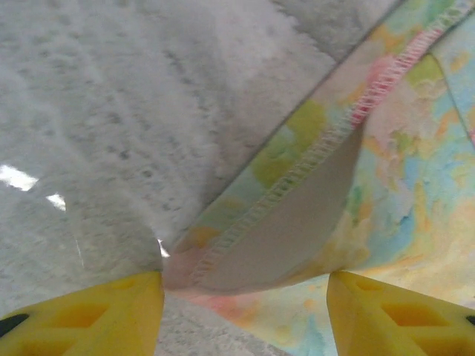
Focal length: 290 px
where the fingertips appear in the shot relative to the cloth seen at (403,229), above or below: below
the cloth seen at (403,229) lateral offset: right 6 centimetres
